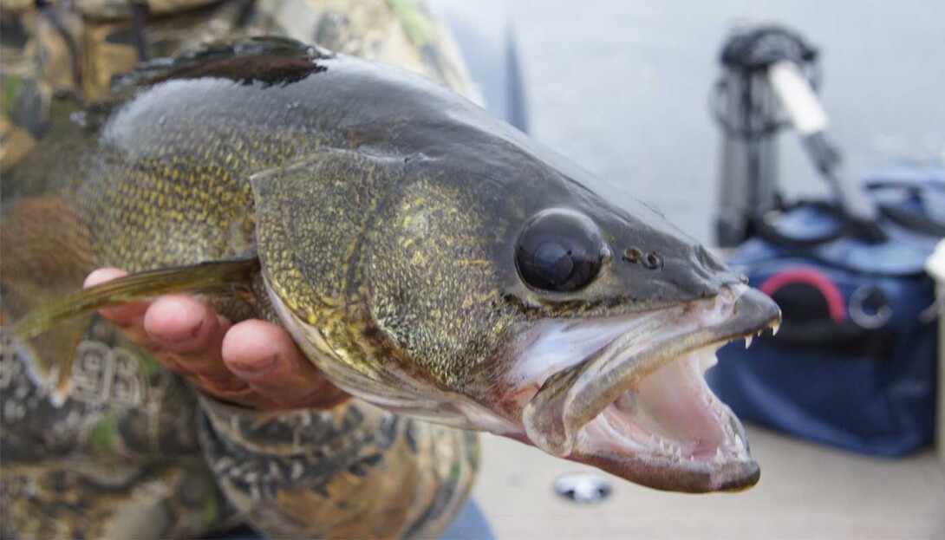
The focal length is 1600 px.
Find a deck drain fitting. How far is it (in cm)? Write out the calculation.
Pixel: (583, 488)
Edge pixels: (555, 486), (611, 490)
Size in pixels = sqrt((611 - 555)^2 + (490 - 486)^2) = 56 px
True size ≈ 5.5 cm
Depth = focal length * true size / size in pixels = 1600 * 5.5 / 56 = 157.1 cm
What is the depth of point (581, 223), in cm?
66.6
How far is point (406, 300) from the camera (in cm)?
69.1
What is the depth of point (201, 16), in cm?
98.3
